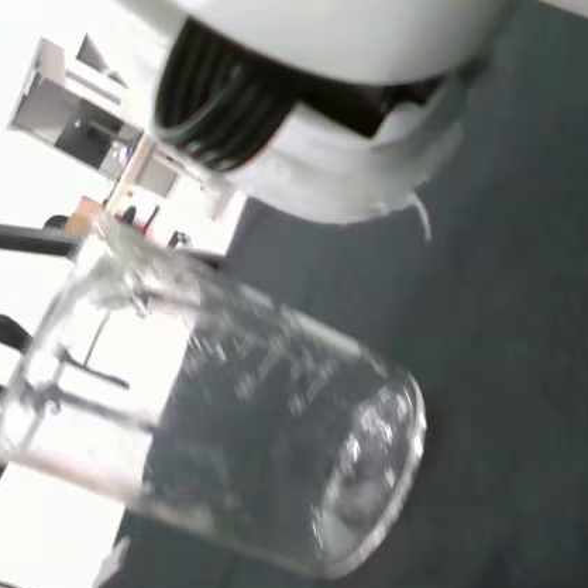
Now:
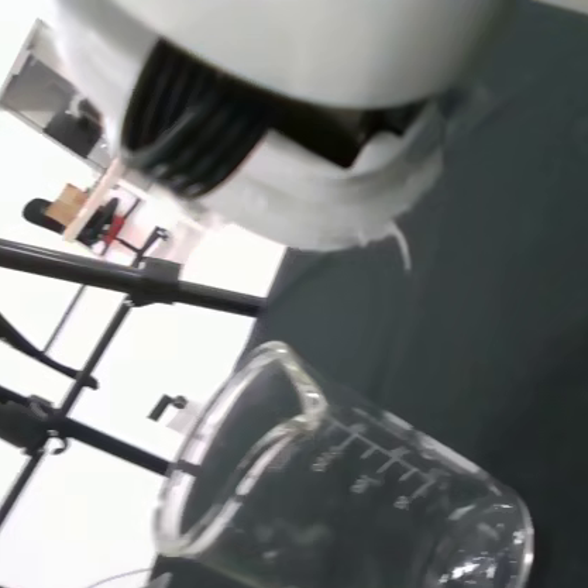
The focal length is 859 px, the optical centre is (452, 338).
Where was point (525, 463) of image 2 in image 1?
[427, 348]
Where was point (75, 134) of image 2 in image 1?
[86, 146]
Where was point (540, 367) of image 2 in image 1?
[447, 247]
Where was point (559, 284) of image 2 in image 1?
[469, 160]
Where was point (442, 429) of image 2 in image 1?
[358, 335]
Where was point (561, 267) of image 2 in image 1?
[473, 142]
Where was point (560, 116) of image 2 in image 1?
out of view
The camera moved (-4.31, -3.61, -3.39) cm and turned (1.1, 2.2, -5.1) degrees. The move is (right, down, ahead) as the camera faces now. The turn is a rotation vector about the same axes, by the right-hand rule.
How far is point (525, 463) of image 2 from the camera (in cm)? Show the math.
In image 1: (427, 348)
Lens distortion: small
Corrected for the turn = (427, 348) rotated by (-1.1, -2.2, 5.1) degrees = (392, 361)
Parallax in x = 392 - 525 = -133 px
Pixels from centre = 392 - 452 = -60 px
Depth = (focal length · move right - pixels from centre · move ahead) / parallax = (859 · (-4.31) - (-60) · (-3.39)) / (-133) = (-3702.29 - 203.4) / (-133) = -3905.69 / (-133) = 29.4 cm
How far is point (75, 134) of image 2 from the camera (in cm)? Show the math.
In image 1: (86, 146)
Lens distortion: small
Corrected for the turn = (86, 146) rotated by (-1.1, -2.2, 5.1) degrees = (66, 127)
Parallax in x = 66 - 75 = -9 px, too small to triangulate
Depth by eye ≈ 492.7 cm
